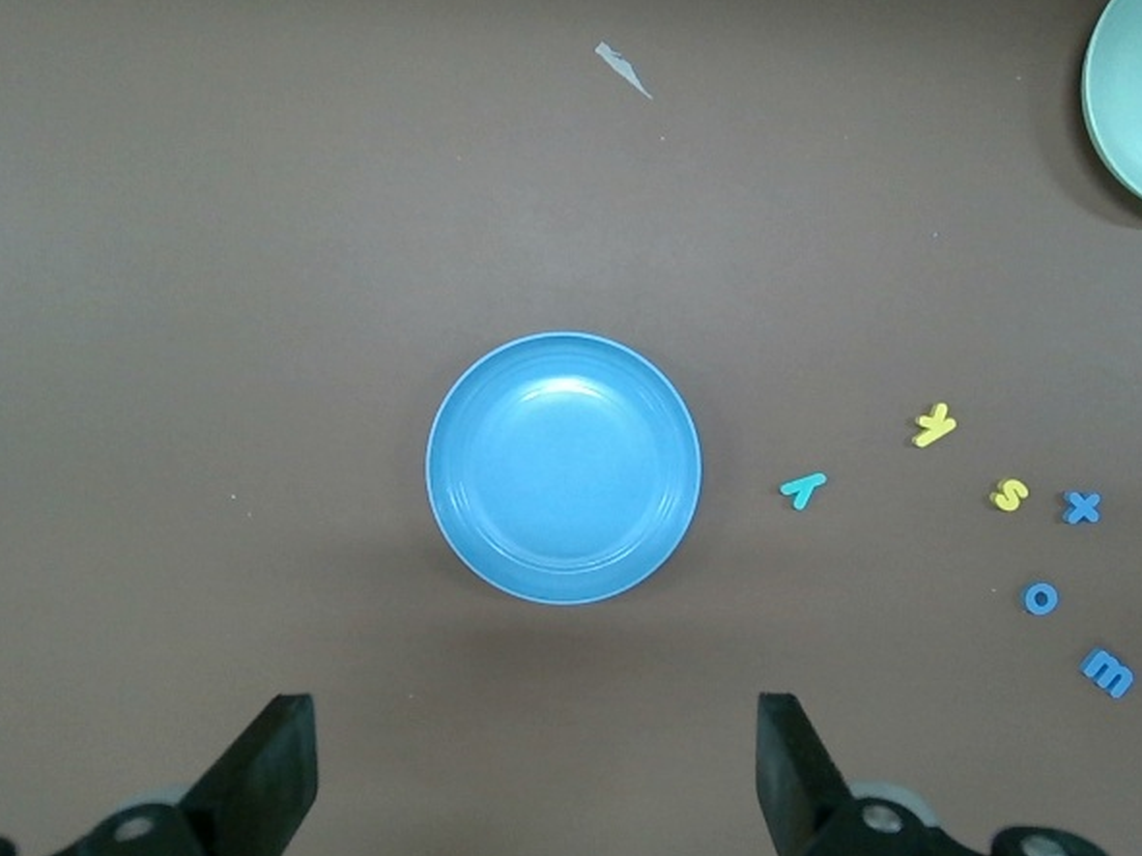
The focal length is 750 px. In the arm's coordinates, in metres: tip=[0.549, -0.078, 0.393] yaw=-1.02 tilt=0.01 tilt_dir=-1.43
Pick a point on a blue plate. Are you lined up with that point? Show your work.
Blue plate: pixel (565, 445)
Where the gripper would land: (569, 461)
Offset right in the picture ≈ -0.003 m
Offset up in the picture ≈ 0.012 m
Picture right, in the arm's axes = (cos(yaw), sin(yaw)) = (cos(-1.02), sin(-1.02)) = (0.523, -0.852)
Picture up, in the arm's axes = (-sin(yaw), cos(yaw)) = (0.852, 0.523)
Move = offset right × picture right + offset up × picture up = -0.003 × (0.523, -0.852) + 0.012 × (0.852, 0.523) = (0.009, 0.009) m
Goal = tip + move = (0.549, -0.078) + (0.009, 0.009) = (0.558, -0.069) m
Distance to move = √(0.009² + 0.009²) = 0.013 m
Lined up (within 0.02 m)? 0.013 < 0.02, so yes
